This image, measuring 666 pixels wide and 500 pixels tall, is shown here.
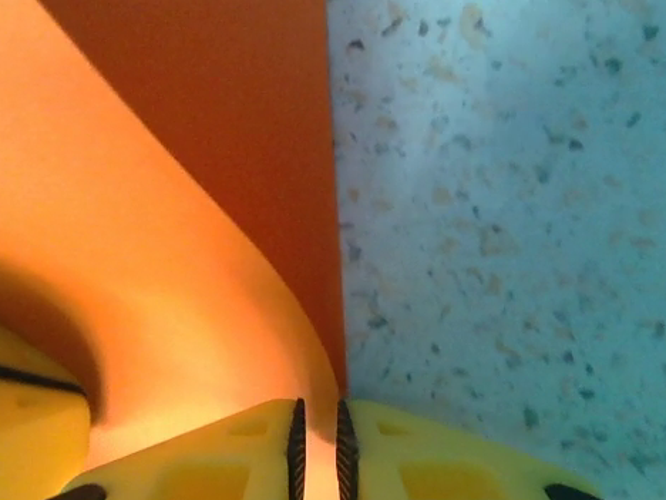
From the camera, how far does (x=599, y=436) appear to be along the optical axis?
0.267ft

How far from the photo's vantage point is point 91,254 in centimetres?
9.5

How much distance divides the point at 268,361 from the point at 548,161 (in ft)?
0.175

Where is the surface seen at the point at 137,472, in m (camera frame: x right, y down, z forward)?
(-0.023, 0.026, 0.067)

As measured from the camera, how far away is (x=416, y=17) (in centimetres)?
7.5

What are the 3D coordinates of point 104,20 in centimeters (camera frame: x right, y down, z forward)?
(-3.2, -3.2, 7.4)

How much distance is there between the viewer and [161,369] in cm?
10.4

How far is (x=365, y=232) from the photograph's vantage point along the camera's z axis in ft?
0.284

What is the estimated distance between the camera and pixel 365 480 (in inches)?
2.60

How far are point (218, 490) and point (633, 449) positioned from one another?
0.188ft

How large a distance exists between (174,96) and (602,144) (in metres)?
0.057

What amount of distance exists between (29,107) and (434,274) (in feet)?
0.223

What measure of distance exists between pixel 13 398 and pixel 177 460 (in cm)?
5.1

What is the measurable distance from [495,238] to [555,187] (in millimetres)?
11

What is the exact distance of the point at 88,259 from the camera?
0.096m

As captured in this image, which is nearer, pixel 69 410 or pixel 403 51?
pixel 403 51

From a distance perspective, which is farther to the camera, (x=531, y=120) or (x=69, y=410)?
(x=69, y=410)

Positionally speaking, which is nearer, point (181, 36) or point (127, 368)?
point (181, 36)

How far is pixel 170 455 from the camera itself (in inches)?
2.81

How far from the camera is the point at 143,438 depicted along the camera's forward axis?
115mm

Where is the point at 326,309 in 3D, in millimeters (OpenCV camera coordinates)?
(-1, 9, 89)
